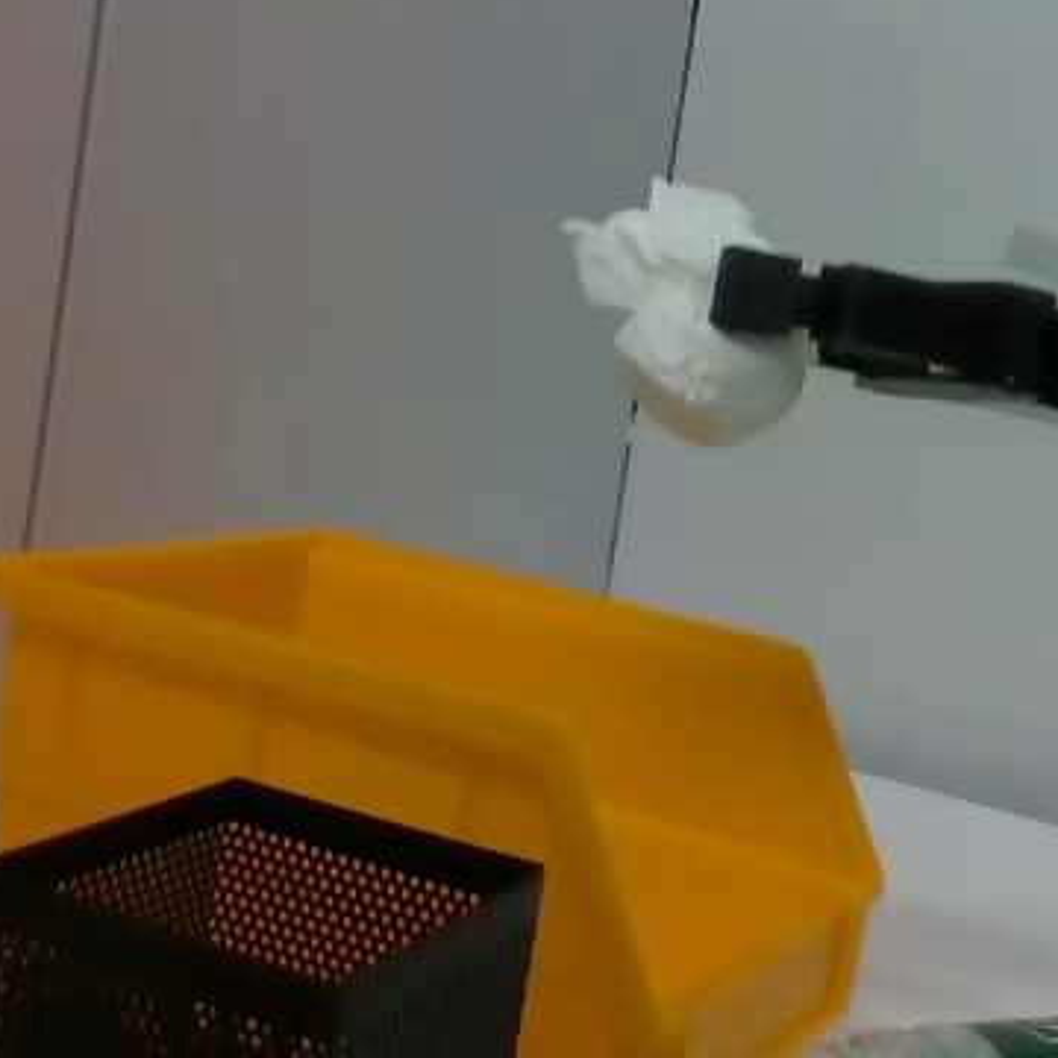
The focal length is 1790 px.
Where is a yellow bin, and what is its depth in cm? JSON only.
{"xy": [624, 747], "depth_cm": 53.6}
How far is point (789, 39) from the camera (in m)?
0.919
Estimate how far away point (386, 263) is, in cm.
71.6
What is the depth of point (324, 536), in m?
0.586
